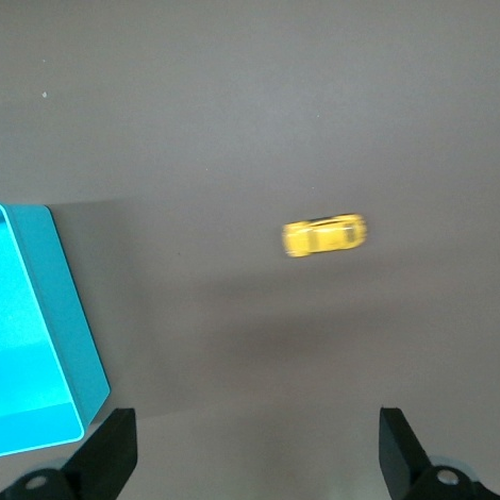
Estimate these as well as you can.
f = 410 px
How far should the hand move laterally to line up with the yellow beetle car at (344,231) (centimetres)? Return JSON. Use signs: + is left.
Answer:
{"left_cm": -9}
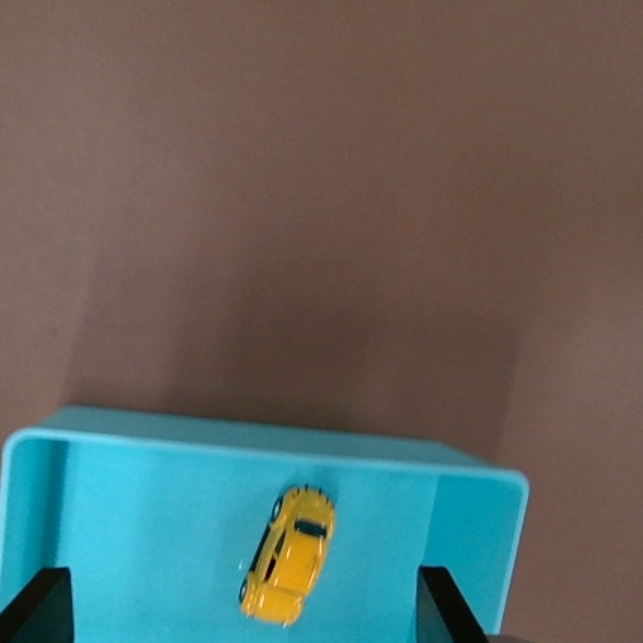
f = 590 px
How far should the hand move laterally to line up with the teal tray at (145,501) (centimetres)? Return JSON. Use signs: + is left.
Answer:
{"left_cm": 9}
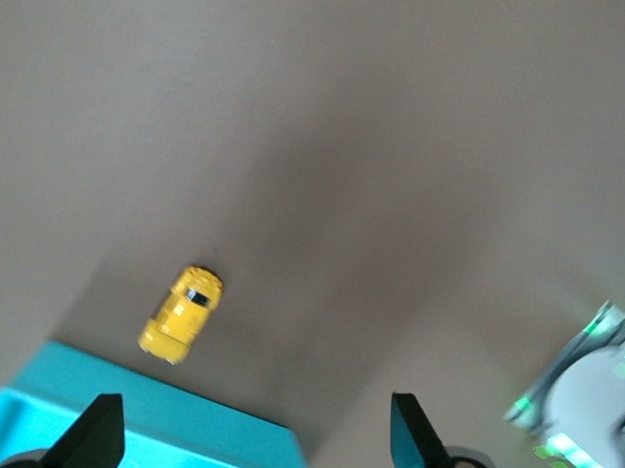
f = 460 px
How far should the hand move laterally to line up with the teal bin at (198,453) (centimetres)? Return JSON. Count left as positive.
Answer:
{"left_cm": 7}
